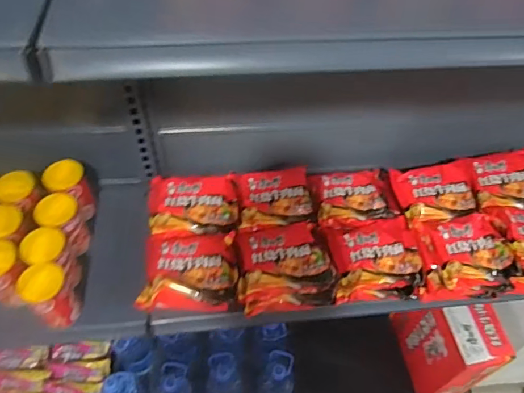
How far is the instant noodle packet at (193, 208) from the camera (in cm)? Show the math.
Opposite edges: (147, 206), (238, 204)
Physical size ~ 17.7 cm
Size in the image = sqrt((238 - 147)**2 + (206 - 204)**2) = 91 px
Focal length ~ 450 px
Depth = focal length * physical size / size in the image = 450 * 17.7 / 91 = 87.5 cm
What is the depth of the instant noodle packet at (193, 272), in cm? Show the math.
Opposite edges: (145, 275), (238, 275)
Physical size ~ 16.5 cm
Size in the image = 238 - 145 = 93 px
Depth = focal length * physical size / size in the image = 450 * 16.5 / 93 = 79.8 cm
